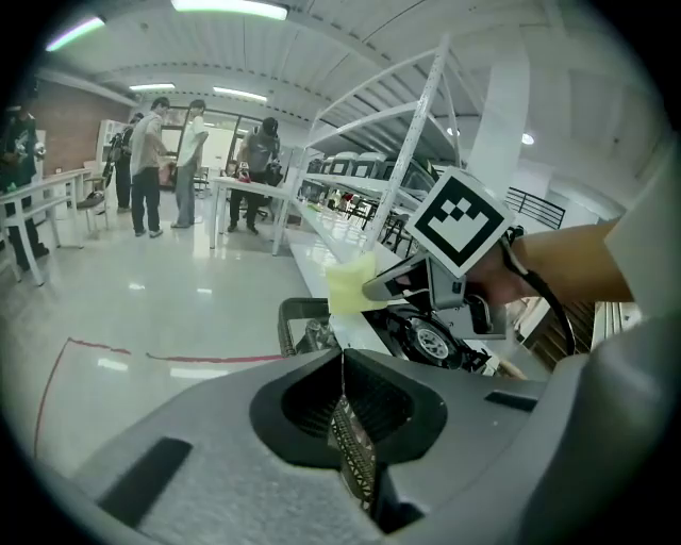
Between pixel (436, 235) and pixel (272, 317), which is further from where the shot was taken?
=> Looks like pixel (272, 317).
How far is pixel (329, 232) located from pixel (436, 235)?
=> Just about 111.8 cm.
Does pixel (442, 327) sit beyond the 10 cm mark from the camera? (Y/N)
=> Y
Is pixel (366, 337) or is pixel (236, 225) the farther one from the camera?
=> I'd go with pixel (236, 225).
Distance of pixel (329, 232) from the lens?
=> It's about 119.2 cm away.
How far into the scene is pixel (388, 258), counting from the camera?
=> The depth is 116.3 cm.
